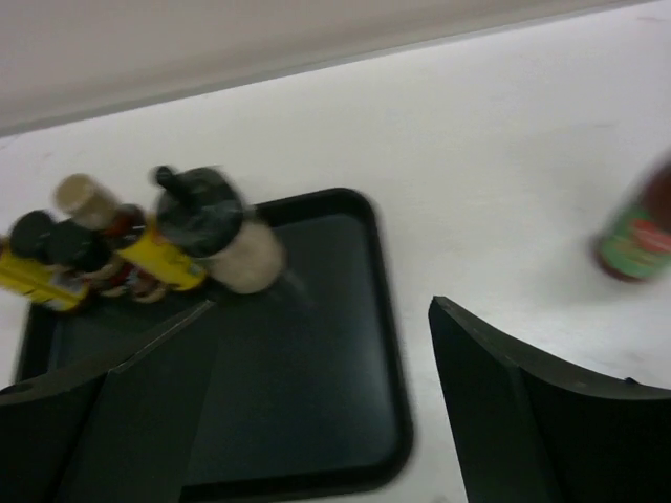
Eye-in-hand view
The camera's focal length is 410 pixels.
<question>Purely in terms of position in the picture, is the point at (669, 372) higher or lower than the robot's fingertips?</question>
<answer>lower</answer>
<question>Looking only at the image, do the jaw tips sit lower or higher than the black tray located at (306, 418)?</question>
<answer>higher</answer>
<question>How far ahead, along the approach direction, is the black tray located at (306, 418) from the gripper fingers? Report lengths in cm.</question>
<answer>2.8</answer>
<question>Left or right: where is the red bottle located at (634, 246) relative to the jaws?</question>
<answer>right</answer>
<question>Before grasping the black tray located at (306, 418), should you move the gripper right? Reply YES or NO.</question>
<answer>NO</answer>
